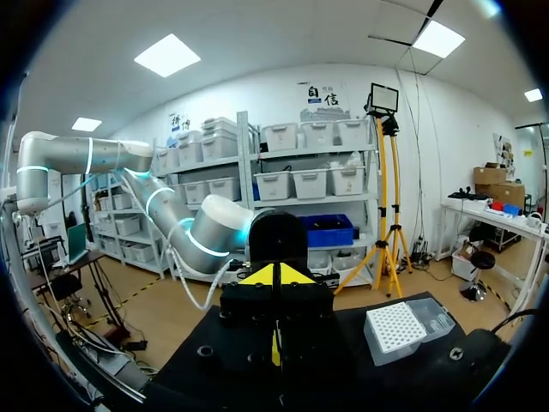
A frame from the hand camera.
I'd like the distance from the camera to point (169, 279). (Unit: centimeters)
That's 189.9 cm.
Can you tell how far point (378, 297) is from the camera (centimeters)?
132.4 cm from the camera.
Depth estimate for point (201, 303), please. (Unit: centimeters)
The camera is 147.0 cm from point (201, 303).
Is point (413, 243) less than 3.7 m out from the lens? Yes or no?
yes
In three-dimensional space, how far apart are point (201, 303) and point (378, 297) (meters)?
Close to 1.715 m.
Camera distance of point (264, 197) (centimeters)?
154.9 cm.
